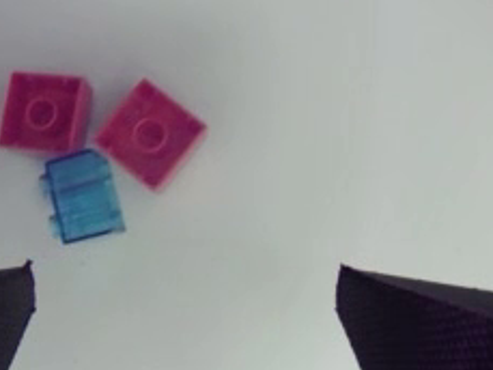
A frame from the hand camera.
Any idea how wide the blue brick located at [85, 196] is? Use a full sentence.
Width-wise, the blue brick located at [85, 196] comes in at 25 mm.
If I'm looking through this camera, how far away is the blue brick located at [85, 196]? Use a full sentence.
Relative to the camera, the blue brick located at [85, 196] sits at a depth of 175 mm.
